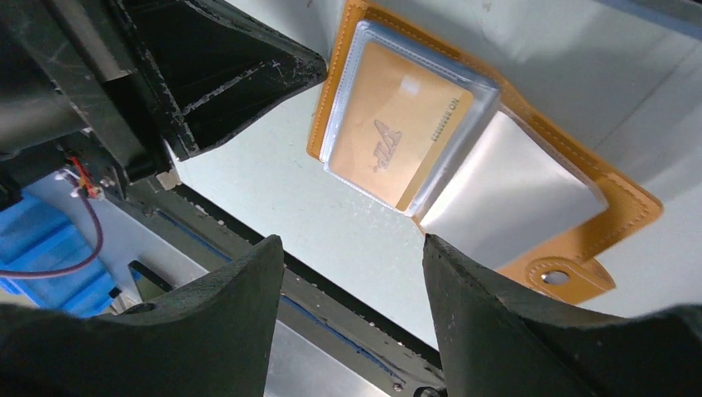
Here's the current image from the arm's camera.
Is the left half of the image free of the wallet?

yes

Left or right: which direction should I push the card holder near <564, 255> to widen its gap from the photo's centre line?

right

